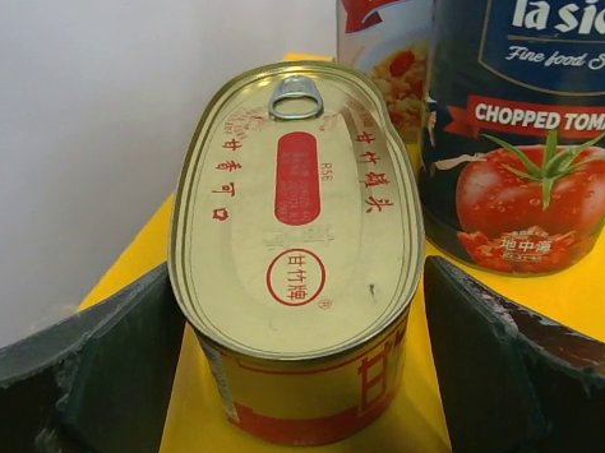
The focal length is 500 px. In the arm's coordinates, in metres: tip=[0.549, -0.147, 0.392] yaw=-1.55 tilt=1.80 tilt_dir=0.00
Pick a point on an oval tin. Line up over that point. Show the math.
Oval tin: at (296, 257)
Going straight down, the gripper lands at: (303, 266)
Error right in the image ≈ 0.000 m
Error up in the image ≈ -0.026 m
Image right, in the arm's axes = (cos(yaw), sin(yaw)) = (cos(-1.55), sin(-1.55)) = (0.021, -1.000)
Image up, in the arm's axes = (-sin(yaw), cos(yaw)) = (1.000, 0.021)
Move = error right × image right + error up × image up = 0.000 × (0.021, -1.000) + (-0.026) × (1.000, 0.021) = (-0.026, -0.001) m
Goal = tip + move = (0.549, -0.147) + (-0.026, -0.001) = (0.523, -0.148) m
Distance to move = √((-0.026)² + (-0.001)²) = 0.026 m
Already lined up (within 0.02 m)? 0.026 ≥ 0.02, so no
